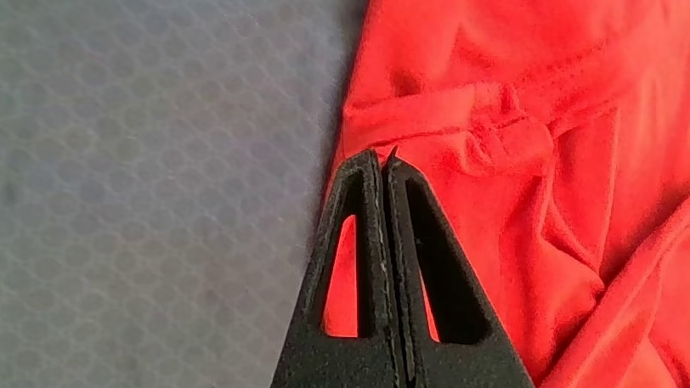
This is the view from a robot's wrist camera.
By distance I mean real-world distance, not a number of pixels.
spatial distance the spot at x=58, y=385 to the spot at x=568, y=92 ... 185 mm
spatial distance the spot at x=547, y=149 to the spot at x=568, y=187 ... 24 mm
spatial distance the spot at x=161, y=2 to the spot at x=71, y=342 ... 97 mm
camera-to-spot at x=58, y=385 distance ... 151 mm
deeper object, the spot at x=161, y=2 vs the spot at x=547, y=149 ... the spot at x=547, y=149
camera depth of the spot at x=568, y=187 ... 200 mm
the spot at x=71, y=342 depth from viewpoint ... 150 mm
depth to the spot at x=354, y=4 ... 181 mm
